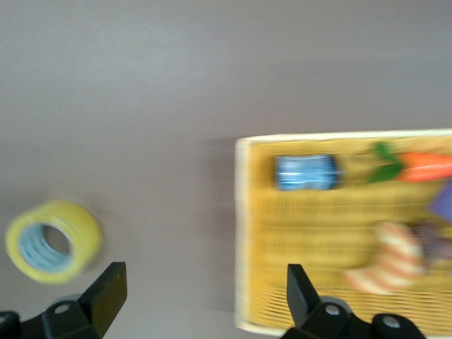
What's the distance between the gripper's fingertips and the yellow basket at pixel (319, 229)?
Answer: That's about 29.2 cm.
What's the distance between the gripper's fingertips and the tape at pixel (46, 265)?
Answer: That's about 37.8 cm.
